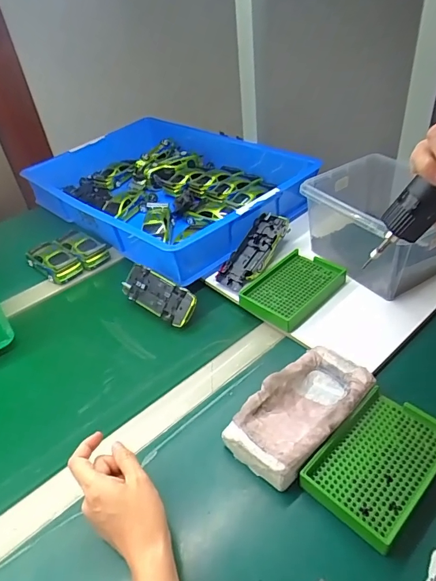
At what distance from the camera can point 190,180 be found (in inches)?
33.21

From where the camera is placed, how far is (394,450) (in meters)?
0.413

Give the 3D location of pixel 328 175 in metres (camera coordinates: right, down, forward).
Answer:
(0.165, -0.172, 0.624)

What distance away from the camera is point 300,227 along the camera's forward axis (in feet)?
2.378

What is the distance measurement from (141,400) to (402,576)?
0.314 meters

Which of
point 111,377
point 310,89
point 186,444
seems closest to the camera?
point 186,444

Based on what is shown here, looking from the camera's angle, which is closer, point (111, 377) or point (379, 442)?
point (379, 442)

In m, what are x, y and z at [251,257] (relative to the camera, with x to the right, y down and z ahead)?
(0.050, -0.049, 0.630)

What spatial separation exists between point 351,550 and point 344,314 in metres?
0.300

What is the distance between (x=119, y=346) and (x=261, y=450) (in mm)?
274

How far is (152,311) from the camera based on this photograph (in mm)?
613

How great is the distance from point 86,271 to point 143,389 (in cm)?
28.7

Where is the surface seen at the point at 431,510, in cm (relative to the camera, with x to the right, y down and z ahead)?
(19.0, 19.7, 37.3)

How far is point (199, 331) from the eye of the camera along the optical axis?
598mm

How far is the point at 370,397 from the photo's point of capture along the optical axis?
448 millimetres

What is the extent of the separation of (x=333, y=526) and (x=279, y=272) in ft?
1.113

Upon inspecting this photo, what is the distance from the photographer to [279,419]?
0.445 meters

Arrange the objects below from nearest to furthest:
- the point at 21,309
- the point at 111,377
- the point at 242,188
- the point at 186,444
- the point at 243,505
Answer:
the point at 243,505 → the point at 186,444 → the point at 111,377 → the point at 21,309 → the point at 242,188

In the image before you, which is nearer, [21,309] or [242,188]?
[21,309]

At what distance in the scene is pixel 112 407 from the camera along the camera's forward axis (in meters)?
0.511

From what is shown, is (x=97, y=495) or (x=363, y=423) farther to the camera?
(x=363, y=423)

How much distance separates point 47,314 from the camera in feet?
2.225

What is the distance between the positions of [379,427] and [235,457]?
5.99 inches
